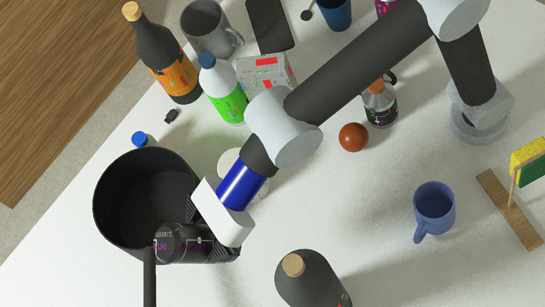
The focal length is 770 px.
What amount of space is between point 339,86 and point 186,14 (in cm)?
61.6

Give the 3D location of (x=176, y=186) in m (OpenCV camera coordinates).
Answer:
(-0.189, 0.064, 1.513)

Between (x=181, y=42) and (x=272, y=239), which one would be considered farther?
(x=181, y=42)

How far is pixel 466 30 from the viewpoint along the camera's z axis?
3.318 ft

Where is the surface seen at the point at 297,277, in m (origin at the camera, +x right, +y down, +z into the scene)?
(0.035, 0.175, 1.088)

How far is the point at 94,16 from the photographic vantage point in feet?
7.89

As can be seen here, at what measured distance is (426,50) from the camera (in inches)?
59.36

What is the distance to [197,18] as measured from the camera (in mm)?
1594

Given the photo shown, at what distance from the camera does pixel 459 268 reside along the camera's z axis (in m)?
1.33

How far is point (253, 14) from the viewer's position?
1621mm

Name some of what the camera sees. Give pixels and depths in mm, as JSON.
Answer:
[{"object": "pot", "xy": [143, 204], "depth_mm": 1513}, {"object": "bottle", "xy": [163, 56], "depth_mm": 1417}, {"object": "mug", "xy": [204, 23], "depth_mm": 1617}]

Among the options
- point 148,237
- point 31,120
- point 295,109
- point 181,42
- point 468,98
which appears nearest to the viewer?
point 295,109

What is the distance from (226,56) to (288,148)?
1.894 feet

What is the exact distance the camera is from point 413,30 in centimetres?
99.3

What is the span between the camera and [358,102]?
1497 millimetres

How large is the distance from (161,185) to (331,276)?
0.51 metres

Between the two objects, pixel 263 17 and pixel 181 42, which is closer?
pixel 263 17

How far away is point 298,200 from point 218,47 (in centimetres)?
35.7
